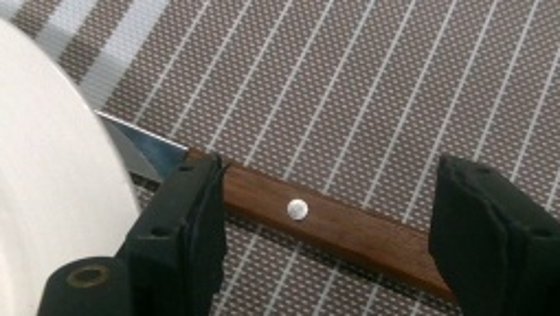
camera proximity point (14,106) vs point (468,286):
Point (468,286).
closer to camera (point (77,249) vs the wooden-handled knife located at (319,220)):
Point (77,249).
true distance the wooden-handled knife located at (319,220) to point (460,273):
50 mm.
point (534,139) observed depth:
150 mm.
